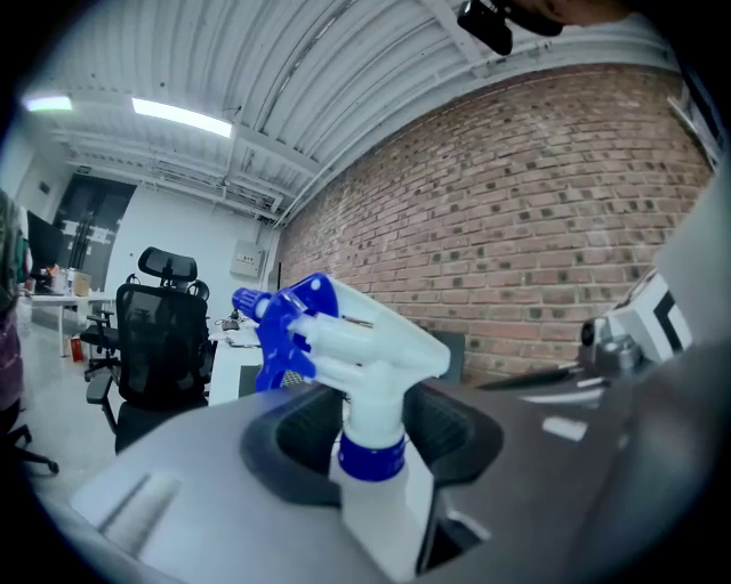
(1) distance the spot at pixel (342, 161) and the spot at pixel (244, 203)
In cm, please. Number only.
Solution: 177.7
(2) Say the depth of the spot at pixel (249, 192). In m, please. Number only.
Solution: 2.227
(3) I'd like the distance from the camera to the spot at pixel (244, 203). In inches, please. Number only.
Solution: 89.5
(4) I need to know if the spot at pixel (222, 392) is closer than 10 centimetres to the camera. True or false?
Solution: false
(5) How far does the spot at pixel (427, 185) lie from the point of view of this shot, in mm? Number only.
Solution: 789
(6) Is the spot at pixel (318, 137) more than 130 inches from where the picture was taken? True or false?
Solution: false
